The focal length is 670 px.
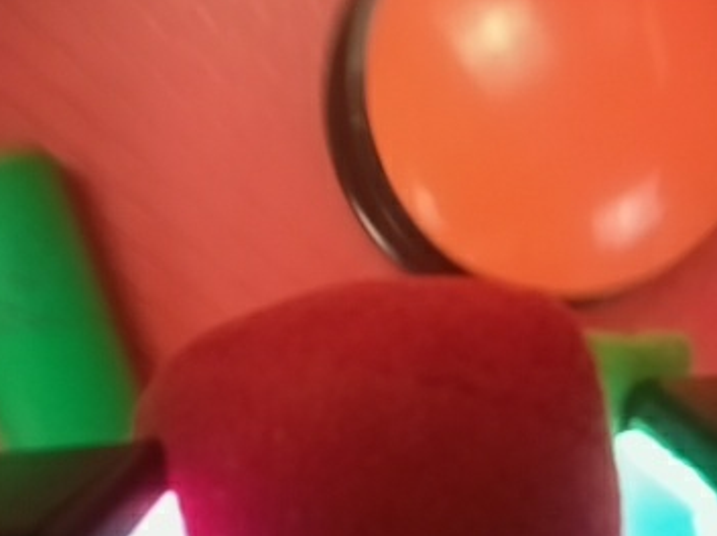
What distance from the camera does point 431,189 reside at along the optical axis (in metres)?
0.115

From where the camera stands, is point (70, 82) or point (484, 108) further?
point (70, 82)

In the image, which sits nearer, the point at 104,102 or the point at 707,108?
the point at 707,108

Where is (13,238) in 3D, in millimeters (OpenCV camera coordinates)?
(-64, -5, 126)

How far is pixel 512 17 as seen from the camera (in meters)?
0.108

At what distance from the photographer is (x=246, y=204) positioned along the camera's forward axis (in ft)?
0.482

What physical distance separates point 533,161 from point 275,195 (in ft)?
0.193

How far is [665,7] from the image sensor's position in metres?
0.107

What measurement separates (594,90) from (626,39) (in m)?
0.010

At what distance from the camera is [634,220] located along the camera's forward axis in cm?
11.4

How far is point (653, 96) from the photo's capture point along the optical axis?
0.110 metres

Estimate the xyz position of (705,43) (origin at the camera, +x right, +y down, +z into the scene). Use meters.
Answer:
(0.059, -0.038, 0.108)

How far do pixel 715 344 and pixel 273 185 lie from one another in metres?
0.107

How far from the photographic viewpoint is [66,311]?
13.1cm

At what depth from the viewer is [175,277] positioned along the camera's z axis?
14.9 cm

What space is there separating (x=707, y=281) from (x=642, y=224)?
0.148 ft

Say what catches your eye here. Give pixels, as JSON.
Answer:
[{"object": "red foam ball", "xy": [401, 520]}]
